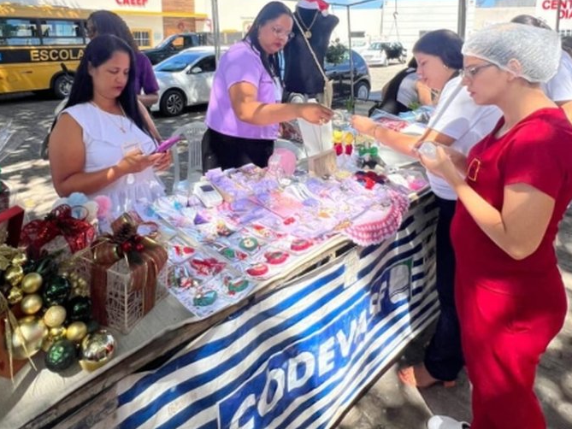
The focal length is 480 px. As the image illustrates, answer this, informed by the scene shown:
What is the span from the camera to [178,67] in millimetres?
10035

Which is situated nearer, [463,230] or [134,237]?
[134,237]

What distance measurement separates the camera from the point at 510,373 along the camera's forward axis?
1557 mm

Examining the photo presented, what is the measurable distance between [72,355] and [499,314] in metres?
1.25

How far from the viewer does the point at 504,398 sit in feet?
5.21

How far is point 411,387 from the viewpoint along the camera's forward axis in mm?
2362

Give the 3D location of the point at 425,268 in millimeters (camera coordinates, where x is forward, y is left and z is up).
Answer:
(2573, -735, -287)

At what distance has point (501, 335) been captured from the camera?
154 centimetres

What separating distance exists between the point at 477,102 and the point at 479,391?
0.97 metres

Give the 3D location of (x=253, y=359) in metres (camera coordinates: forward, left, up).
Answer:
(1.55, 0.11, -0.47)

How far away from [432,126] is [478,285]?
684 millimetres

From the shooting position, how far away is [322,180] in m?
2.31

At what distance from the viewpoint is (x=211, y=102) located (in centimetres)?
253

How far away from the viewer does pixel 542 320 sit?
1529 mm

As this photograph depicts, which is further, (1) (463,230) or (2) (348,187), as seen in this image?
(2) (348,187)

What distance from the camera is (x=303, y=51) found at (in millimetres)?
3110

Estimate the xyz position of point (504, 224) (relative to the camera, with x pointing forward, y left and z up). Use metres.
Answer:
(1.35, -0.60, -0.03)

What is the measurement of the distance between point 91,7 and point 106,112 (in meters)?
21.2

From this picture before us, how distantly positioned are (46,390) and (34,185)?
505 centimetres

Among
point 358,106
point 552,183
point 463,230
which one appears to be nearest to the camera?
point 552,183

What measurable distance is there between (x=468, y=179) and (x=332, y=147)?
3.06ft

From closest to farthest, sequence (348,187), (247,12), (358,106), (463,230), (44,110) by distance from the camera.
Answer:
(463,230), (348,187), (358,106), (44,110), (247,12)

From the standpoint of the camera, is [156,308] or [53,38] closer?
[156,308]
